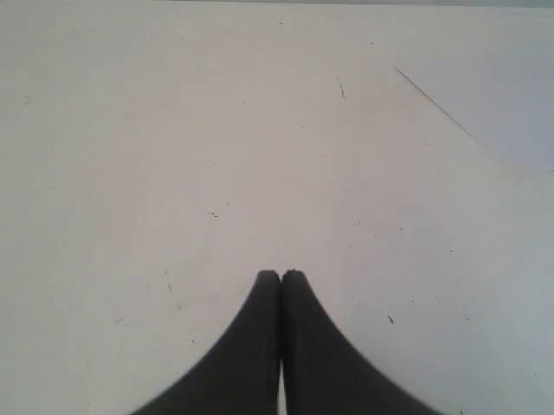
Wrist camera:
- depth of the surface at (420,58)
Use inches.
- 20.7 inches
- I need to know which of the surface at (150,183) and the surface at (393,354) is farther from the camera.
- the surface at (150,183)
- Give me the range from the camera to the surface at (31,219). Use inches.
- 12.4 inches
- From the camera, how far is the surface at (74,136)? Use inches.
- 15.5 inches
